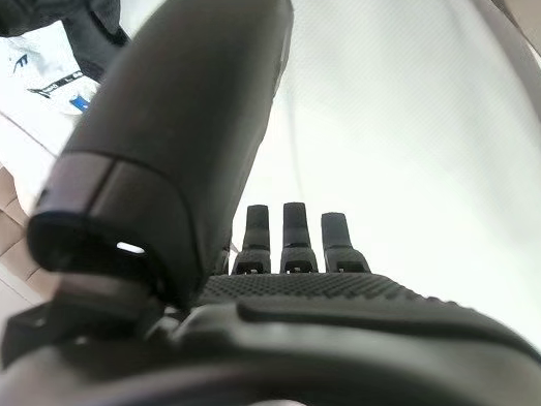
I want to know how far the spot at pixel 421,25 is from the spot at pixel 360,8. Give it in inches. 2.2 inches
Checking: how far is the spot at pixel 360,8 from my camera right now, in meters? 0.285 meters
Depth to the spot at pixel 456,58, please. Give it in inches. 11.7 inches
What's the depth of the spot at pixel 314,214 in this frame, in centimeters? 42.3 centimeters
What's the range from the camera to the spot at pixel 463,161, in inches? 12.4 inches
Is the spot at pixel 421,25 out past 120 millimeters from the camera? yep
